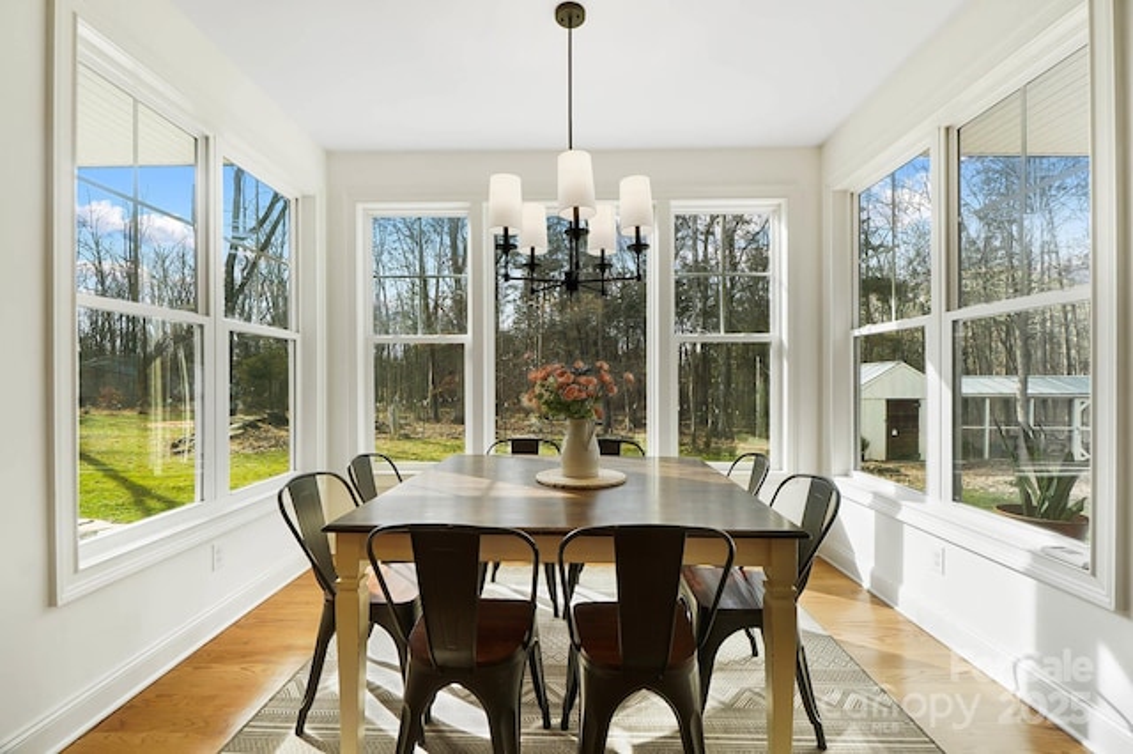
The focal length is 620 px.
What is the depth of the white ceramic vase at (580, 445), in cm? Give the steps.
Edge pixels: (580, 418), (580, 479)
Actual span ≈ 24.7 cm
Span in pixels = 479 - 418 = 61 px
Depth = focal length · actual span / span in pixels = 620 · 24.7 / 61 = 251.0 cm
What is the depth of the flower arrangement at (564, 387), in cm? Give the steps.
Edge pixels: (526, 391), (617, 391)
Actual span ≈ 35.0 cm
Span in pixels = 617 - 526 = 91 px
Depth = focal length · actual span / span in pixels = 620 · 35.0 / 91 = 238.5 cm
